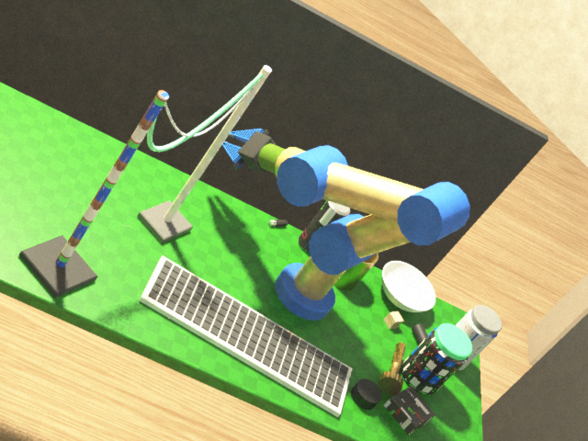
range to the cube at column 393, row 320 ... 2.62 m.
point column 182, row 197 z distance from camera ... 2.44 m.
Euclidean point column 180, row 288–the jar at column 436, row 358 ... 0.53 m.
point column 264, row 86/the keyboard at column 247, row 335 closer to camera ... The keyboard at column 247, row 335.
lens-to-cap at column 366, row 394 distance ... 2.42 m.
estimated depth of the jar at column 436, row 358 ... 2.48 m.
